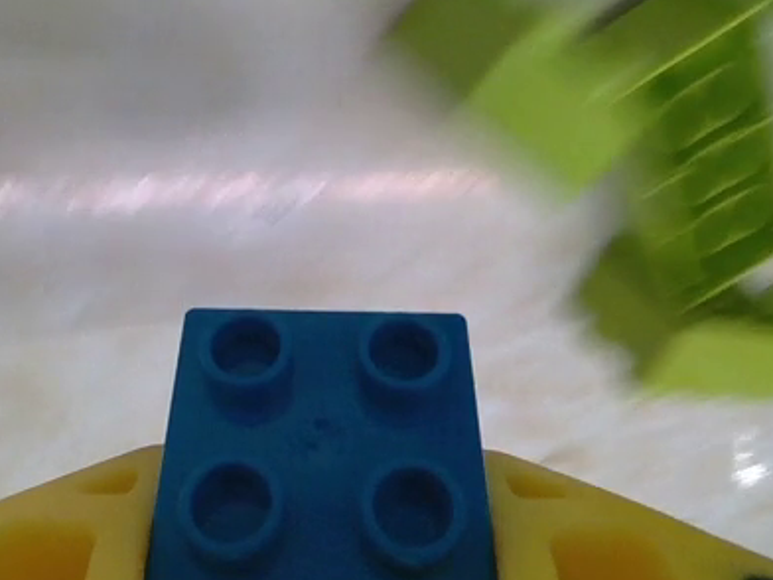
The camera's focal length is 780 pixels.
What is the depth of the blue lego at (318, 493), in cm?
7.4
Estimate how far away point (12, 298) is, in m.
0.147
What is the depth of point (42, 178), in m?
0.136
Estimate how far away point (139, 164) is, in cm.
14.0
